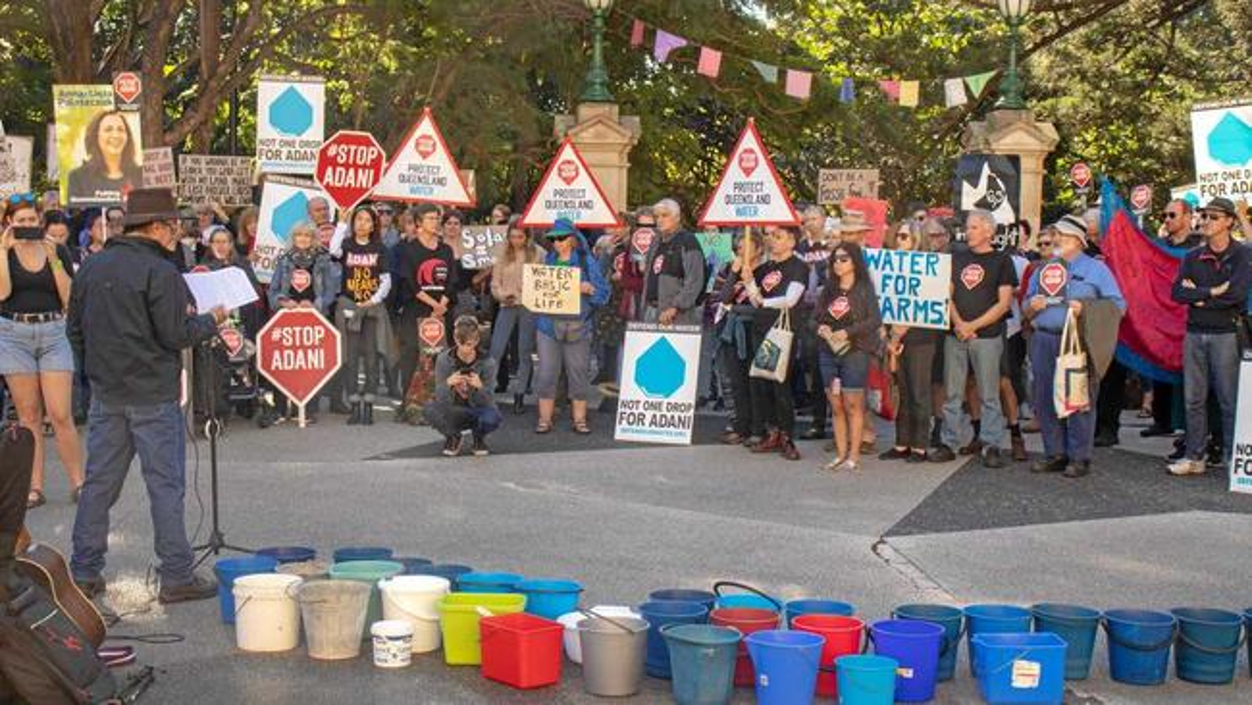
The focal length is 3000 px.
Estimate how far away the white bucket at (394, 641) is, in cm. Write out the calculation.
Edges: (391, 619), (391, 668)
Actual size ≈ 20.6 cm
Size in pixels = 668 - 619 = 49 px
Depth = focal length · actual size / size in pixels = 3000 · 20.6 / 49 = 1261.2 cm
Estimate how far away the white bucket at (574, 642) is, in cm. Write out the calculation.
Edges: (565, 654), (630, 607)
Actual size ≈ 34.2 cm
Size in pixels = √((630 - 565)² + (654 - 607)²) = 80 px
Depth = focal length · actual size / size in pixels = 3000 · 34.2 / 80 = 1282.5 cm
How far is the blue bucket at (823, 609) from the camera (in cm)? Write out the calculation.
Edges: (784, 618), (853, 605)
Actual size ≈ 30.2 cm
Size in pixels = √((853 - 784)² + (618 - 605)²) = 70 px
Depth = focal length · actual size / size in pixels = 3000 · 30.2 / 70 = 1294.3 cm
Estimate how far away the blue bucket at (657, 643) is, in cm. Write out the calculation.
Edges: (667, 599), (667, 679)
Actual size ≈ 33.3 cm
Size in pixels = 679 - 599 = 80 px
Depth = focal length · actual size / size in pixels = 3000 · 33.3 / 80 = 1248.7 cm
